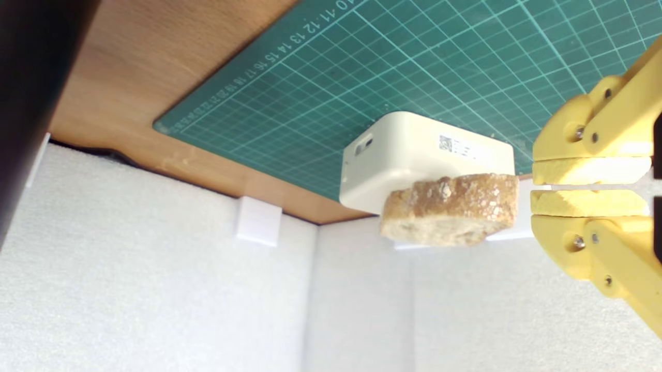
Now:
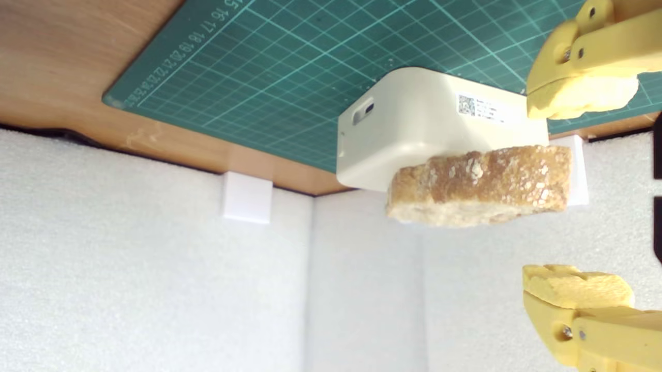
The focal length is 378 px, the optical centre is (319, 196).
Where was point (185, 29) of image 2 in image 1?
[232, 75]
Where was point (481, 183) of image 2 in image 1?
[449, 201]
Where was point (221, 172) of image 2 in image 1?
[237, 196]
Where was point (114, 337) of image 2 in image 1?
[132, 336]
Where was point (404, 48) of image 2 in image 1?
[396, 97]
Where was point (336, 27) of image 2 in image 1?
[345, 78]
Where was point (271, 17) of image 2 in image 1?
[298, 69]
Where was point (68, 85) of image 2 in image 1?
[127, 112]
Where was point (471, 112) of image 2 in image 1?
[449, 149]
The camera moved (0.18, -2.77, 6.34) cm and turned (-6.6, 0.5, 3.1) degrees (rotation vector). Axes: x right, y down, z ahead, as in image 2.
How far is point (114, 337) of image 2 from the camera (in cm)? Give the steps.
Same point in image 1: (132, 336)
Lens distortion: small
With the camera's turn undone = (132, 336) rotated by (6.6, -0.5, -3.1) degrees = (141, 298)
Parallax in y = 298 − 337 = -39 px
Pixels from centre = 298 − 196 = 102 px
Depth = (focal length × move down − pixels from centre × move ahead) / parallax = (378 × (-2.77) − 102 × 6.34) / (-39) = (-1047.06 − 646.68) / (-39) = -1693.74 / (-39) = 43.4 cm
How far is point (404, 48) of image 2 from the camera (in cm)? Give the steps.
Same point in image 1: (396, 97)
Lens distortion: small
With the camera's turn undone = (396, 97) rotated by (6.6, -0.5, -3.1) degrees = (389, 45)
Parallax in x = 389 − 404 = -15 px
Pixels from centre = 389 − 319 = 70 px
Depth = (focal length × move right − pixels from centre × move ahead) / parallax = (378 × 0.18 − 70 × 6.34) / (-15) = (68.04 − 443.8) / (-15) = -375.76 / (-15) = 25.1 cm
